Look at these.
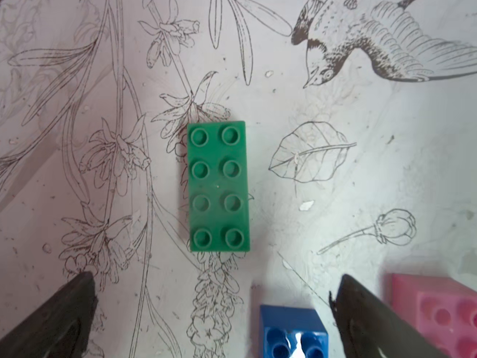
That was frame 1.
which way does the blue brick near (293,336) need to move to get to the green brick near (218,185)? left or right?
Left
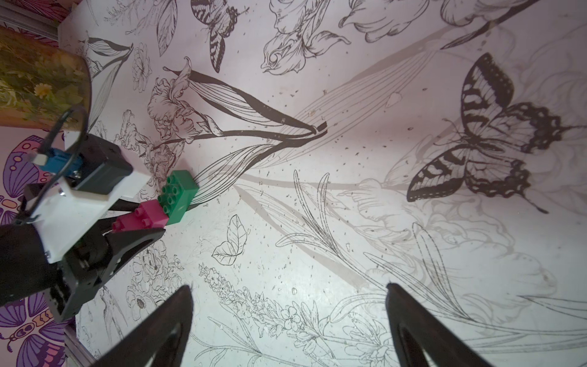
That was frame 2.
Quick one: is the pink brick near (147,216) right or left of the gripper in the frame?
Left
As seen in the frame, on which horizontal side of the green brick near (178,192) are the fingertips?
Right
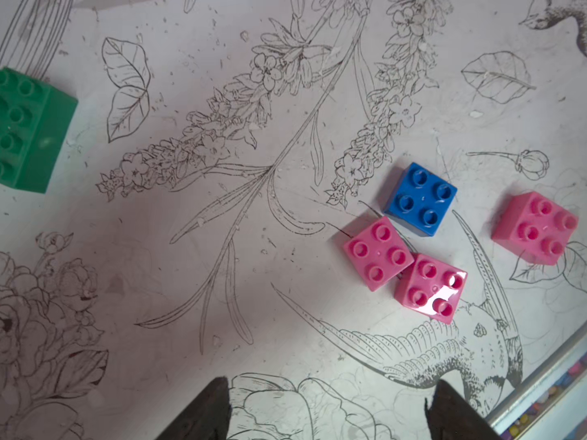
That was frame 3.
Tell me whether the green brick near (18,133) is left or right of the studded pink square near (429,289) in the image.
Left
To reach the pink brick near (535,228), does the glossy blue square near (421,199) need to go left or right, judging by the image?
Right
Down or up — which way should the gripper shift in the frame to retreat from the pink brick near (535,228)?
Down
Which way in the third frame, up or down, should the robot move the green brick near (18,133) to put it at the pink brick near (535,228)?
Down
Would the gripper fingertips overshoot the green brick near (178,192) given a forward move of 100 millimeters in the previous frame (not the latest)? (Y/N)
N
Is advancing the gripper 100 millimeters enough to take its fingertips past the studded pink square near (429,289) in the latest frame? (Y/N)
Y
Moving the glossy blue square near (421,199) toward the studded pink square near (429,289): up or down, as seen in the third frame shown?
Down
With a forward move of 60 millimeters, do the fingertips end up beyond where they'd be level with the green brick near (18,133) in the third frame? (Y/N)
N
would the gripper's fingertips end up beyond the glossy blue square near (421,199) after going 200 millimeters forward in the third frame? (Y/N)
Y
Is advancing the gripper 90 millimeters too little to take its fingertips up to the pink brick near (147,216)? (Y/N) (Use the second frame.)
Y
